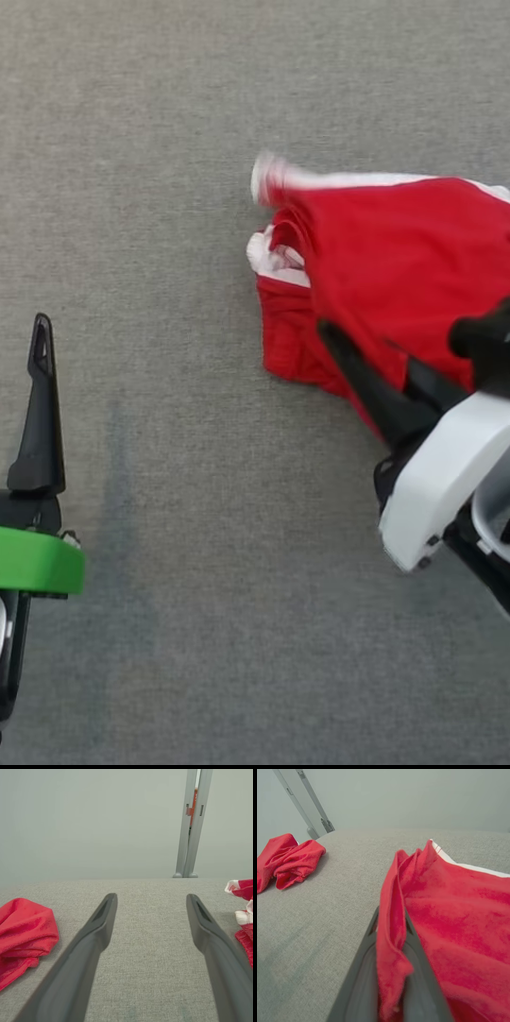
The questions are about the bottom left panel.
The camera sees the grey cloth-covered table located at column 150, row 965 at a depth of 199 millimetres.
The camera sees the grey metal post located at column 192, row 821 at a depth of 578 millimetres.
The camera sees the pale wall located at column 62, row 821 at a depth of 599 millimetres.
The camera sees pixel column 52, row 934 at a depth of 216 millimetres.
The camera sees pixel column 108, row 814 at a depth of 579 millimetres.
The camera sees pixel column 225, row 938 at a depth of 69 millimetres.
